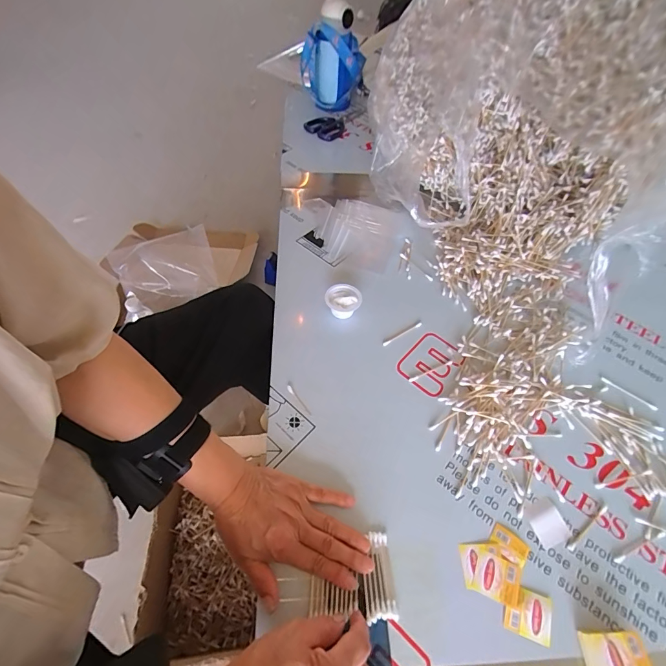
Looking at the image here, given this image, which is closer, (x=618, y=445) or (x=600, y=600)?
(x=600, y=600)

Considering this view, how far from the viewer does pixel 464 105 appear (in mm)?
585

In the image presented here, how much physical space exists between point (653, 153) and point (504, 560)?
1.801ft

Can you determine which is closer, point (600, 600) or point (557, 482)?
point (600, 600)

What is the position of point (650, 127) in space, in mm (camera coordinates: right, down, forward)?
(414, -269, 477)

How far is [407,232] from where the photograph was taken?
65.7 cm

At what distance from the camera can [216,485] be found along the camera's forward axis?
1.173ft

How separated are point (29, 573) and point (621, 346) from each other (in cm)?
72.3

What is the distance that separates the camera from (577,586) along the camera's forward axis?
0.375 meters

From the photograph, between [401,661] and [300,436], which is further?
[300,436]

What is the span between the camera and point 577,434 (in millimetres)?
467

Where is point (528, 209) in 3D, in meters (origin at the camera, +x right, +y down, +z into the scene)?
(0.337, -0.212, 0.629)

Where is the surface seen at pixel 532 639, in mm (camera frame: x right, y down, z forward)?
(190, 291, 348)

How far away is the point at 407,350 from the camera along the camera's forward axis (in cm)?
53.0

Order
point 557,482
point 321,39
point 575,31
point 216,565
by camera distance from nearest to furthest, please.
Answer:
point 557,482
point 575,31
point 216,565
point 321,39

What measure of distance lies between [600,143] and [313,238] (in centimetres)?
43.8

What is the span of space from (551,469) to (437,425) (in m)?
0.142

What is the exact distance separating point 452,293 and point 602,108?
0.324 m

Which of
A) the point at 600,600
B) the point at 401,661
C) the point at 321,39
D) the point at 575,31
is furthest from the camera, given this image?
the point at 321,39

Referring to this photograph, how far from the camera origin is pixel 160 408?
33.4cm

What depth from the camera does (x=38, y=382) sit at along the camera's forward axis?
0.211 metres

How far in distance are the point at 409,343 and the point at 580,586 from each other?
0.325 meters

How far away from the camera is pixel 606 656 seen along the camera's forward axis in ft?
1.078
